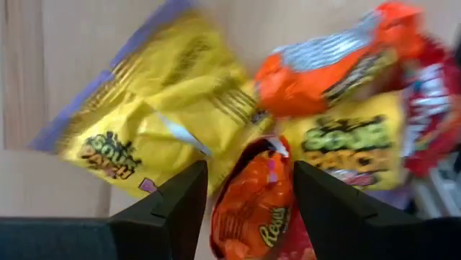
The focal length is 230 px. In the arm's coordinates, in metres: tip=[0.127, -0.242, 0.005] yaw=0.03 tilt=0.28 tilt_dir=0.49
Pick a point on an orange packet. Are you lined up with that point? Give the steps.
Orange packet: pixel (253, 198)
Going straight down, the gripper lands at: (253, 172)
Gap right in the image ≈ -0.002 m
Gap up in the image ≈ -0.010 m
Image right, in the arm's axes = (cos(yaw), sin(yaw)) = (cos(0.03), sin(0.03)) = (1.000, 0.030)
Image up, in the arm's axes = (-sin(yaw), cos(yaw)) = (-0.030, 1.000)
Move = gap right · image right + gap up · image up = -0.002 · (1.000, 0.030) + (-0.010) · (-0.030, 1.000) = (-0.002, -0.010) m
New position = tip + move = (0.127, -0.242) + (-0.002, -0.010) = (0.125, -0.252) m
Distance to move = √((-0.002)² + (-0.010)²) = 0.010 m
Lined up (within 0.02 m)? 0.010 < 0.02, so yes
